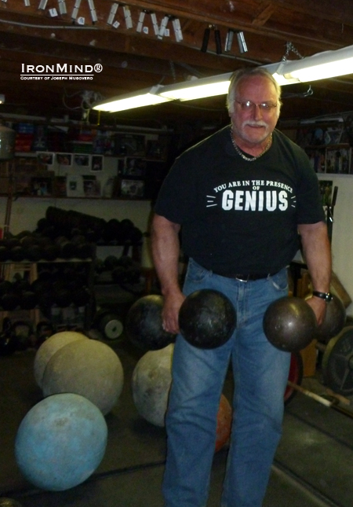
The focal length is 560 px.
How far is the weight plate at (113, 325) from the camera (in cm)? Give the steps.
Opposite edges: (111, 314), (111, 340)
Actual span: about 24.4 cm
Apparent span = 340 - 314 = 26 px
Depth = focal length * actual span / apparent span = 560 * 24.4 / 26 = 525.5 cm
